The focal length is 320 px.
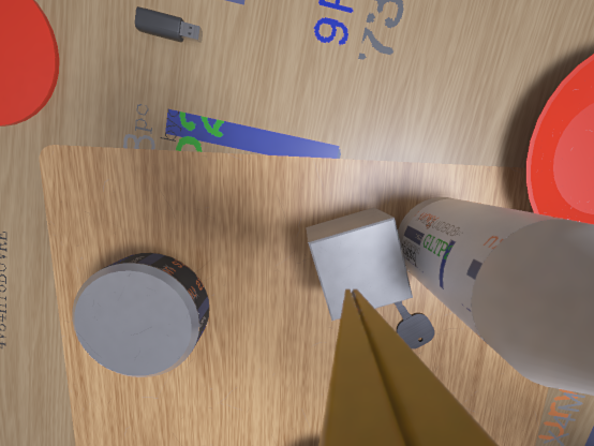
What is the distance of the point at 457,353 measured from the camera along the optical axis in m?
0.26

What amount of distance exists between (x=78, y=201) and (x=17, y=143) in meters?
0.05

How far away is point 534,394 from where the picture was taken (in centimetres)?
26.4

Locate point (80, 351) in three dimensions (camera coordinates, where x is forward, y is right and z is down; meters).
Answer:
(0.259, -0.171, 0.103)

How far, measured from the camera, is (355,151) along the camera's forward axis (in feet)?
0.76

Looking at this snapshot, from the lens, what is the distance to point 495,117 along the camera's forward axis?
8.97 inches

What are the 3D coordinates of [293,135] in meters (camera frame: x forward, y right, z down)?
(0.231, -0.001, -0.062)

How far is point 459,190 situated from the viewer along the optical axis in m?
0.24

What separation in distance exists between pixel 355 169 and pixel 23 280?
263mm

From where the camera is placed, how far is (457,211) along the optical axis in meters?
0.18

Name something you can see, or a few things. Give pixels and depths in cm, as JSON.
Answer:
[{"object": "bottle", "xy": [561, 300], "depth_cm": 10.0}, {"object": "block", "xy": [359, 259], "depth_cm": 19.0}, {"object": "can", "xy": [140, 314], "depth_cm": 21.6}, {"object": "plug", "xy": [166, 26], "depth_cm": 21.1}, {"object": "key", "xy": [414, 327], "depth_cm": 25.1}]

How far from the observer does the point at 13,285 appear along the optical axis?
251mm

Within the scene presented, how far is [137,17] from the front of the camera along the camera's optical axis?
0.692ft
